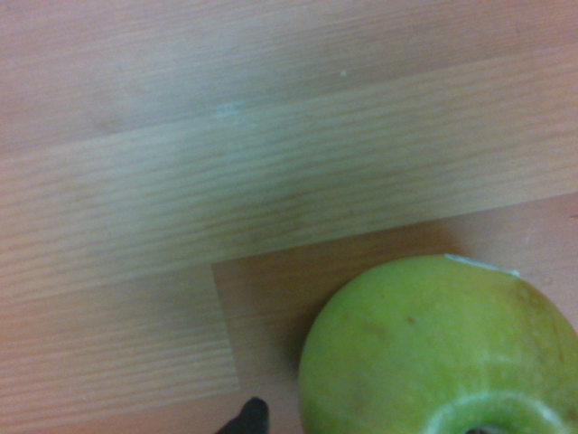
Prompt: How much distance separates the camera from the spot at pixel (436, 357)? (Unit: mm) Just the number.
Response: 95

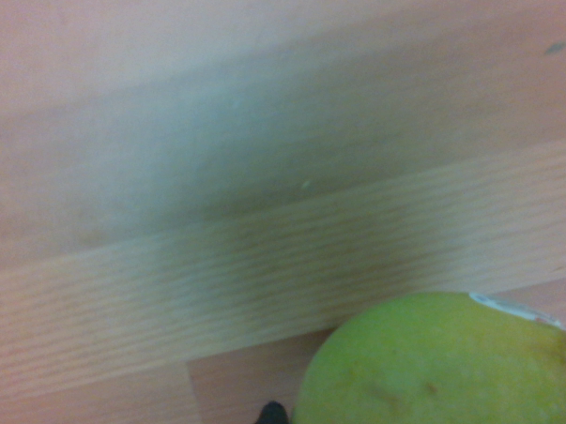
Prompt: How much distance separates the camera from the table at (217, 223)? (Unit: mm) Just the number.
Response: 136

